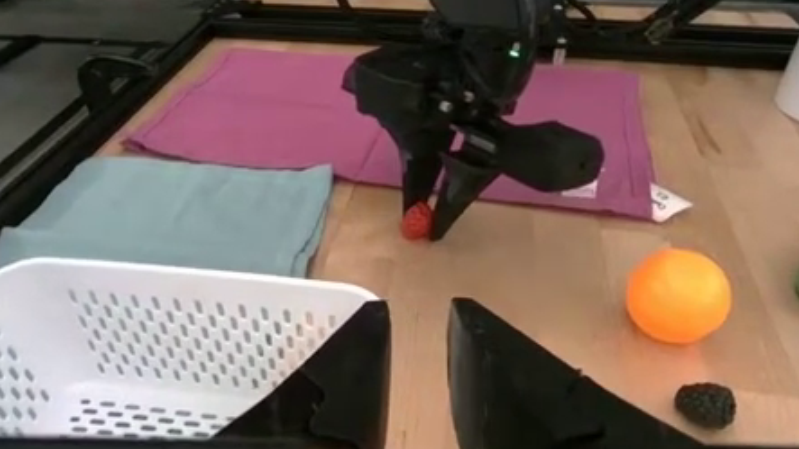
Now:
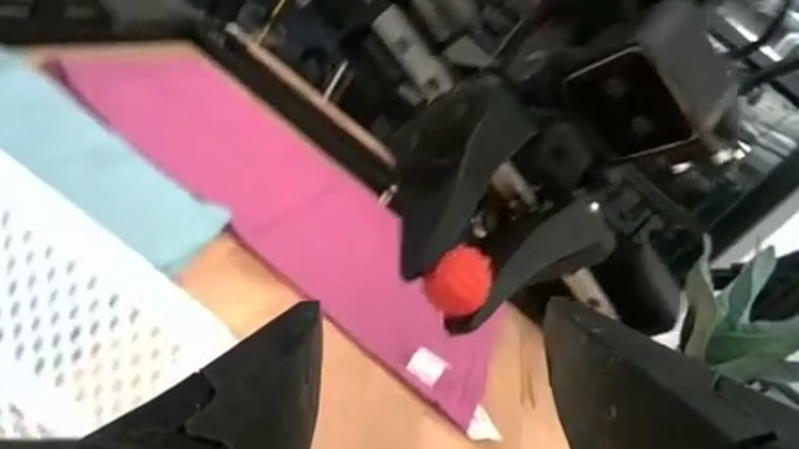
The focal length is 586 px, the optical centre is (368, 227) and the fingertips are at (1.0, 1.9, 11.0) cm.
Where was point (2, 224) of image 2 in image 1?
[157, 307]
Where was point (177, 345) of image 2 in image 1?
[331, 315]
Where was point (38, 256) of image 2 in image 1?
[196, 314]
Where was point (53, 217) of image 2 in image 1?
[183, 283]
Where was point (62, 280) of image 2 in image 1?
[222, 320]
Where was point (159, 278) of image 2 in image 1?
[283, 279]
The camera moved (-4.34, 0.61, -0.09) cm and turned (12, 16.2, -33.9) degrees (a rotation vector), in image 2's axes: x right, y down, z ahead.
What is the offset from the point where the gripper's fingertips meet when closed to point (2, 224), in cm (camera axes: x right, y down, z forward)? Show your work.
Same point in image 1: (157, 307)
Lens distortion: small
Without the rotation = (157, 307) rotated by (-12, -16.2, 33.9) degrees = (-109, 239)
Disparity in x = -109 - 2 = -111 px
Pixels from centre = -109 - 368 = -477 px
Depth = (focal length * move right - pixels from centre * move ahead) / disparity = (586 * (-4.34) - (-477) * (-0.09)) / (-111) = (-2543.24 - 42.93) / (-111) = -2586.17 / (-111) = 23.3 cm
Right of the camera = (x - centre x) * depth / focal length = (2 - 368) * 23.3 / 586 = -14.6 cm
Down from the camera = (y - centre y) * depth / focal length = (224 - 227) * 23.3 / 586 = -0.1 cm
Offset = (right, down, depth) - fingertips = (-14.6, -0.1, 23.3) - (1.0, 1.9, 11.0) = (-15.6, -2.0, 12.3) cm
Would closing now pinch that exact spot? no
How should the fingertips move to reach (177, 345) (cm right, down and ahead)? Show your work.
Same point in image 1: (331, 315)
Lens distortion: small
Without the rotation = (331, 315) rotated by (-12, -16.2, 33.9) degrees = (72, 358)
Disparity in x = 72 - 177 = -105 px
Pixels from centre = 72 - 368 = -296 px
Depth = (focal length * move right - pixels from centre * move ahead) / disparity = (586 * (-4.34) - (-296) * (-0.09)) / (-105) = (-2543.24 - 26.64) / (-105) = -2569.88 / (-105) = 24.5 cm
Right of the camera = (x - centre x) * depth / focal length = (177 - 368) * 24.5 / 586 = -8.0 cm
Down from the camera = (y - centre y) * depth / focal length = (345 - 227) * 24.5 / 586 = 4.9 cm
Offset = (right, down, depth) - fingertips = (-8.0, 4.9, 24.5) - (1.0, 1.9, 11.0) = (-9.0, 3.0, 13.5) cm
Would closing now pinch that exact spot? no
